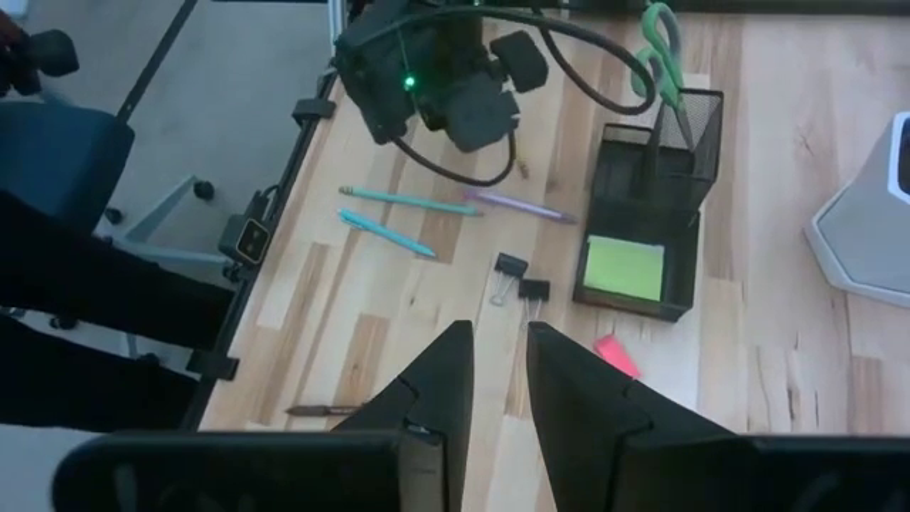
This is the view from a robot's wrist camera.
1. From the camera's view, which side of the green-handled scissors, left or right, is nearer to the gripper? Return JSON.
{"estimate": "left"}
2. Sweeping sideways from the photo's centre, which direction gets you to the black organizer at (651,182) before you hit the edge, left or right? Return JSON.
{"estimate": "right"}
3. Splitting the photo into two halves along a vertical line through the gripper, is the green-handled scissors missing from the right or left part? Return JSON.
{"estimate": "left"}
